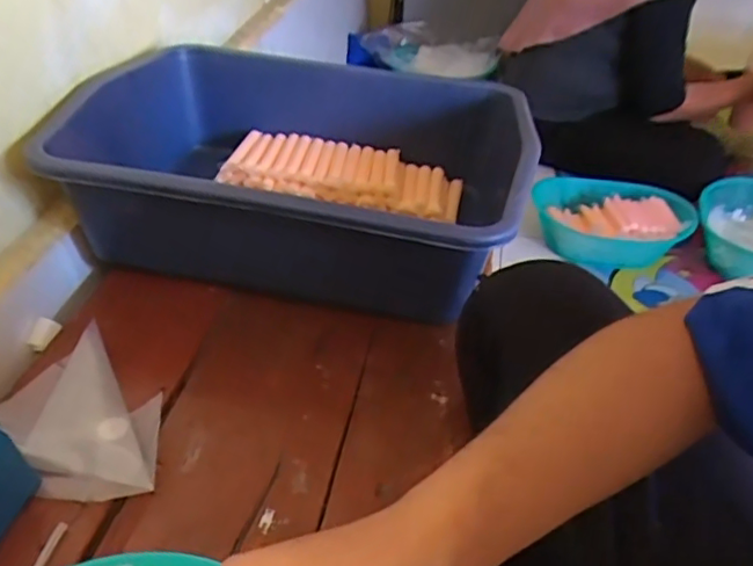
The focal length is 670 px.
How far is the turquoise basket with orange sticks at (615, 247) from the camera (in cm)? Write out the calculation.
Edge pixels: (532, 201), (698, 218)
True size ≈ 33.9 cm
Size in pixels = √((698 − 532)² + (218 − 201)²) = 167 px
Distance = focal length × true size / size in pixels = 670 × 33.9 / 167 = 136.0 cm
